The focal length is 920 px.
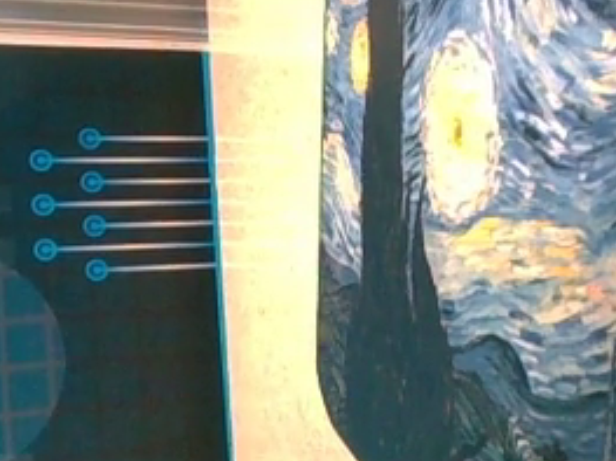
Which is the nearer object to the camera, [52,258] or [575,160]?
[575,160]

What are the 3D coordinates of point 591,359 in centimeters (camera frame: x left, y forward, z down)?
(-2.7, 8.4, 1.2)

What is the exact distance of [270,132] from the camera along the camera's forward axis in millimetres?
543

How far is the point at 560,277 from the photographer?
90 millimetres

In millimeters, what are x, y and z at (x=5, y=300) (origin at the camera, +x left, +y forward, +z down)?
(237, 752, 57)

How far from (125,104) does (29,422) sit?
272mm

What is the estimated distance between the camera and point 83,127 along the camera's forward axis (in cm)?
78.6

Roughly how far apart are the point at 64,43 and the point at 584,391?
0.745m

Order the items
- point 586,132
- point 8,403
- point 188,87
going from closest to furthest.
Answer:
point 586,132 → point 8,403 → point 188,87

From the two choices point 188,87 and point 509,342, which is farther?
point 188,87

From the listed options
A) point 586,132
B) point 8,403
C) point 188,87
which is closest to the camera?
point 586,132

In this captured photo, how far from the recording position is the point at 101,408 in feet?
2.481

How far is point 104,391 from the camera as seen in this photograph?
759 mm

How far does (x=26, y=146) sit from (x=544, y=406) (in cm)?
72.7

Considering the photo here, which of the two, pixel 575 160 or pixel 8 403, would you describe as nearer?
pixel 575 160

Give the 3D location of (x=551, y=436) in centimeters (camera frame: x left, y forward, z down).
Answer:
(-2.5, 9.3, 2.1)

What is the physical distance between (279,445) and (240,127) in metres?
0.219

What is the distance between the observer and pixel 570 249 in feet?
0.289

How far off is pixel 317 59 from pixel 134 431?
1.401 feet

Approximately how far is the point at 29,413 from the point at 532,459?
70.0cm

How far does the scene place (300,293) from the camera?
0.486 m

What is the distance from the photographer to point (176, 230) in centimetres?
79.4

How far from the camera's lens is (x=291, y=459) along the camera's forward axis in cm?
52.2
